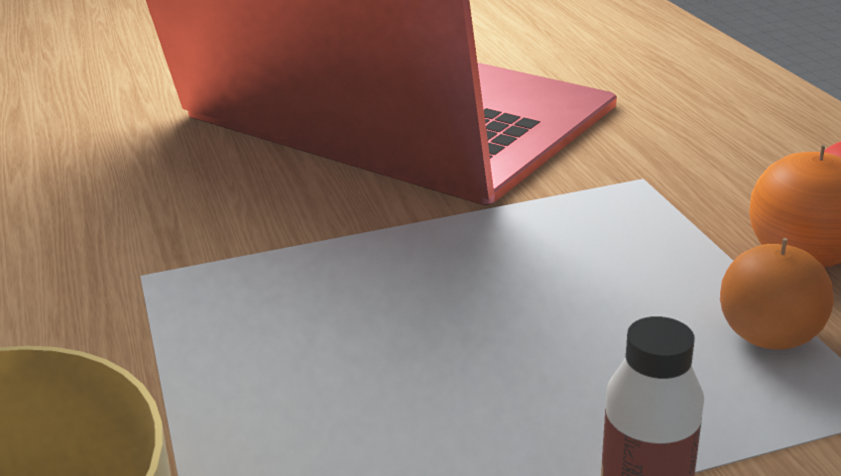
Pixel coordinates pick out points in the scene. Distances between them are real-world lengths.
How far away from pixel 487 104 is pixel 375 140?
147mm

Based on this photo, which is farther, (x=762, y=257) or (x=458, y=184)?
(x=458, y=184)

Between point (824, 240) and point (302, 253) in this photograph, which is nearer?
point (824, 240)

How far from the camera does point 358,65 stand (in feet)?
2.634

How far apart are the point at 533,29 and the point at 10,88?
1.746 ft

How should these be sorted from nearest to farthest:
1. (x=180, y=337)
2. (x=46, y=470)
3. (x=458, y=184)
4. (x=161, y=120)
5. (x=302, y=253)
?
1. (x=46, y=470)
2. (x=180, y=337)
3. (x=302, y=253)
4. (x=458, y=184)
5. (x=161, y=120)

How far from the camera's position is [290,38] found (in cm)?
82.8

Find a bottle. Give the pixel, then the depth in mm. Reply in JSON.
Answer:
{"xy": [654, 404], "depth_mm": 486}

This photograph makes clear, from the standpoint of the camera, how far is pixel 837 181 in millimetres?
690

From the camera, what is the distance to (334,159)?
35.03 inches

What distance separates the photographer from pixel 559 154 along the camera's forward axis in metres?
0.892

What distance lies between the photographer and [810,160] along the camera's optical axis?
2.319ft

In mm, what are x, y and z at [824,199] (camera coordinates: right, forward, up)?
(256, 686, 24)

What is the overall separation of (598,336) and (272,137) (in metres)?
0.375

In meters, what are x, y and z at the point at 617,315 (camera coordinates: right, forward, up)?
(0.126, 0.691, -0.050)

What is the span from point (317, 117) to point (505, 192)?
0.540ft

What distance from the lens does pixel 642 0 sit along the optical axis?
121.2 centimetres

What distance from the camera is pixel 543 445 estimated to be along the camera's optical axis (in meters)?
0.589
